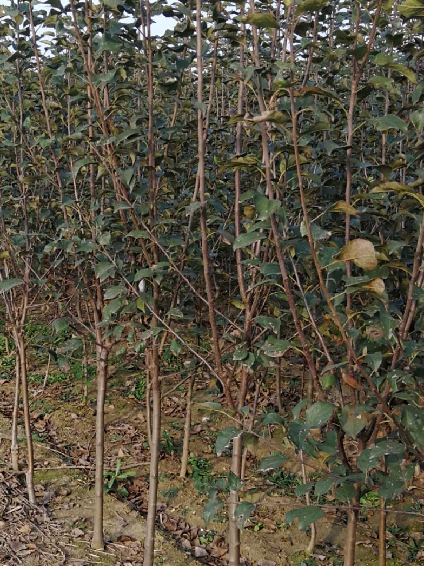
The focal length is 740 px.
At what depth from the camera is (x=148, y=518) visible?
12.7 ft

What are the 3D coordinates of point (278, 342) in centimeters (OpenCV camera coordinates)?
(23, 21, 259)

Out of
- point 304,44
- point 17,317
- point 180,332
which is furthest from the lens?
point 17,317

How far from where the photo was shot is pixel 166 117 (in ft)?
12.8

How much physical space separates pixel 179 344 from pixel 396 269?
1348mm

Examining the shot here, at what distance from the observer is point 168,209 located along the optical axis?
12.9ft

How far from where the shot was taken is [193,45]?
3.90m

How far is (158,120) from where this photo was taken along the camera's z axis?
356cm

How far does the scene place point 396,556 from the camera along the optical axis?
4.67 metres

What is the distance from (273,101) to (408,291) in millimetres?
762

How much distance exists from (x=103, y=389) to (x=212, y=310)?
5.08 feet

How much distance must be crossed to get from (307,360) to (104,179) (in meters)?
1.81

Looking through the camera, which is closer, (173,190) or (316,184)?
(316,184)

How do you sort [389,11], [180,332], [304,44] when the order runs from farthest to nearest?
[180,332]
[304,44]
[389,11]

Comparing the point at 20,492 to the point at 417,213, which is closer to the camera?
the point at 417,213

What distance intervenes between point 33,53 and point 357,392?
255 centimetres

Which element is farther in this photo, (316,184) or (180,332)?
(180,332)

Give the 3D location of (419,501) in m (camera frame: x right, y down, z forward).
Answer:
(1.31, 1.39, 4.80)

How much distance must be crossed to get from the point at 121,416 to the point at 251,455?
5.73ft

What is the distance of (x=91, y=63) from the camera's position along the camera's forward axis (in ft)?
11.1

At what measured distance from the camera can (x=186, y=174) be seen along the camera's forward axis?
14.2ft

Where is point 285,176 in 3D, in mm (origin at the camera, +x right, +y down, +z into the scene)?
(302, -448, 3139)

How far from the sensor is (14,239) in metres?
4.23
